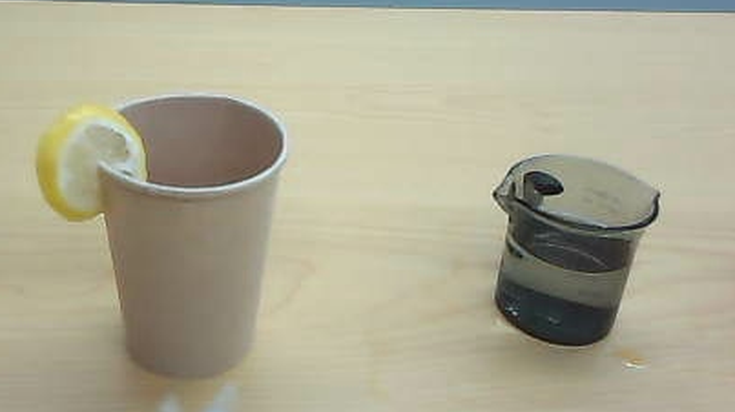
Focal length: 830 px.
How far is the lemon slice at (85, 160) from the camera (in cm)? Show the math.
Real span: about 4.0 cm
Edges: (42, 195), (131, 124)
Span in the image = sqrt((131 - 42)^2 + (195 - 124)^2) = 114 px
Distance from the camera = focal length * real span / span in the image = 830 * 4.0 / 114 = 29.1 cm
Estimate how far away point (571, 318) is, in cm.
34.2
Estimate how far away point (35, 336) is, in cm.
34.2
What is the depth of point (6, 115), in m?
0.519
